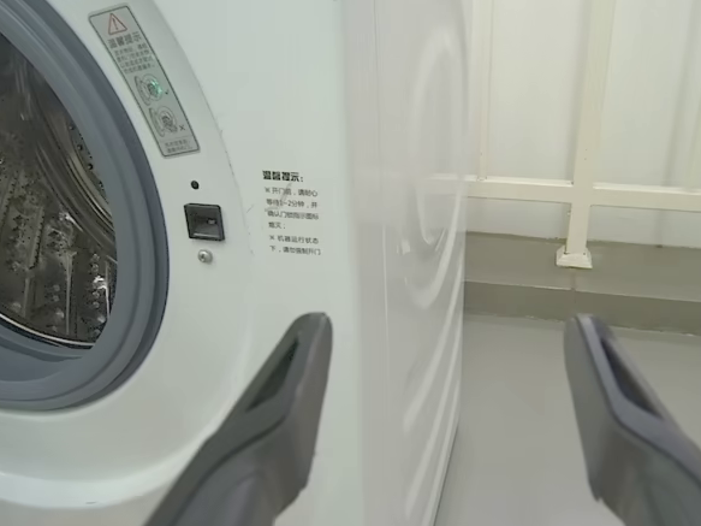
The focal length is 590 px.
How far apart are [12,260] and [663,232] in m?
1.14

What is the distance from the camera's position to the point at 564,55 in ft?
3.36

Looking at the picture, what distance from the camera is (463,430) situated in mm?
845

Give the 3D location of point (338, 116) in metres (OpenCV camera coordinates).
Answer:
(-0.006, -0.071, 0.285)

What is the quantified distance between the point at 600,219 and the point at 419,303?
35.15 inches

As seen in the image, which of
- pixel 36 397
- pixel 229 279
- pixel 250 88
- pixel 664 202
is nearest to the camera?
pixel 250 88

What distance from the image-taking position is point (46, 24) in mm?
332

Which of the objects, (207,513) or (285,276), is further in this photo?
(285,276)

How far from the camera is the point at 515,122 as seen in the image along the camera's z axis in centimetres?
110.4

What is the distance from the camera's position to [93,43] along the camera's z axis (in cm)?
32.8

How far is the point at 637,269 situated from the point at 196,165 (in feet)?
3.44

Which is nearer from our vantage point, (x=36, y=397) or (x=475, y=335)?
(x=36, y=397)

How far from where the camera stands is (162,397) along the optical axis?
431mm

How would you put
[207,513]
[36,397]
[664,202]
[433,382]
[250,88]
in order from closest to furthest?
[207,513] < [250,88] < [36,397] < [433,382] < [664,202]

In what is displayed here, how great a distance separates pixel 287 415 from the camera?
8.0cm

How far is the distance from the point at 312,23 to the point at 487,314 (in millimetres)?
916

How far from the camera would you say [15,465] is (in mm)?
514

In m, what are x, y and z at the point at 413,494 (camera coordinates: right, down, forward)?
(0.056, 0.206, 0.537)

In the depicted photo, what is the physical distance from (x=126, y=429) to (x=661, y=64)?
1.03m

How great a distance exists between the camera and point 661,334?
1.07m

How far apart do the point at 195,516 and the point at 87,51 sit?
1.072 feet

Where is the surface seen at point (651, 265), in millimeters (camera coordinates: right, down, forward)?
(615, 6, 1157)

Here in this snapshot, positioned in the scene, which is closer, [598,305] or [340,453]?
[340,453]
